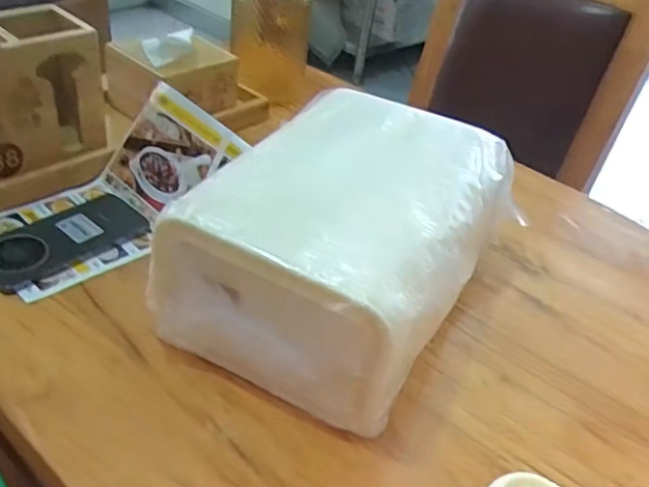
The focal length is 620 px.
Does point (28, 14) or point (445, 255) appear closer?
point (445, 255)

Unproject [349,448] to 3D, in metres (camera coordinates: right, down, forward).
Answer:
(0.018, 0.154, 0.469)

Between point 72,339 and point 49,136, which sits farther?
point 49,136

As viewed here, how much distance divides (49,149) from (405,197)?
39.0 cm

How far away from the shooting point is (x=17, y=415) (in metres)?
0.428

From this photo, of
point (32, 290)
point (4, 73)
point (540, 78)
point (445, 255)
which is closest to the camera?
point (445, 255)

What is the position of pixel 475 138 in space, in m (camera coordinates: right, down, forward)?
(0.143, -0.100, 0.600)

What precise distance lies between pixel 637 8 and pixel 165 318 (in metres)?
1.010

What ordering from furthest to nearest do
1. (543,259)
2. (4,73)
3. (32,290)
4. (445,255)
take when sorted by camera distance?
(543,259) > (4,73) > (32,290) > (445,255)

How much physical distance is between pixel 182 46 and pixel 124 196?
0.210 meters

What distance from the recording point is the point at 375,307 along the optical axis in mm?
402

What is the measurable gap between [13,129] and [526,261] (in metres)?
0.557

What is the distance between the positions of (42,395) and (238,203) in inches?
8.01

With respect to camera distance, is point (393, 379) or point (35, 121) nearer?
point (393, 379)

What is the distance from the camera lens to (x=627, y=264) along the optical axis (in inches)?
28.61

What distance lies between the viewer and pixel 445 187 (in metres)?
0.525

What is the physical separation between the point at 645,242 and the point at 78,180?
0.672 meters

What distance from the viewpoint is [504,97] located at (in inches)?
51.70

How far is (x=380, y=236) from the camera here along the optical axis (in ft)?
1.491

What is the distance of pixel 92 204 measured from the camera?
25.78 inches

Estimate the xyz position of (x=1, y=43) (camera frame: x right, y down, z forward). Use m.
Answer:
(-0.310, -0.191, 0.584)

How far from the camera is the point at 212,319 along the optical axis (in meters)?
0.470

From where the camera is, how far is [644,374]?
585mm
